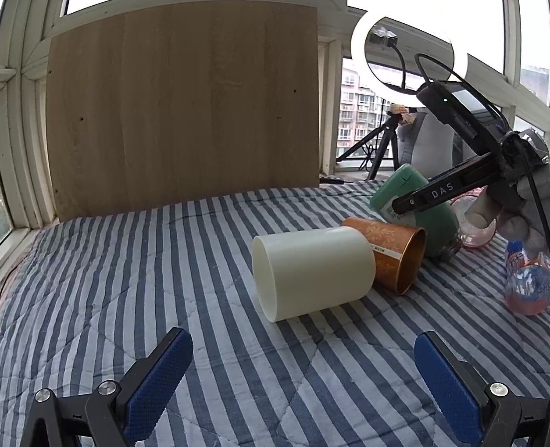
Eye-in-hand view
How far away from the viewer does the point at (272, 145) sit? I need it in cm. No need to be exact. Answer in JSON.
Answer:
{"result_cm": 51}
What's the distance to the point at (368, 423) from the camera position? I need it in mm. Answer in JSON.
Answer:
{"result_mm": 136}
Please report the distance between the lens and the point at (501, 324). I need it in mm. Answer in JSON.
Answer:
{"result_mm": 194}
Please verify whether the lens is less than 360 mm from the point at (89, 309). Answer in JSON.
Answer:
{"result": true}
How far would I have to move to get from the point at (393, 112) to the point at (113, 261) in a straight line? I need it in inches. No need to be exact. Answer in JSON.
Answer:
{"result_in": 25}
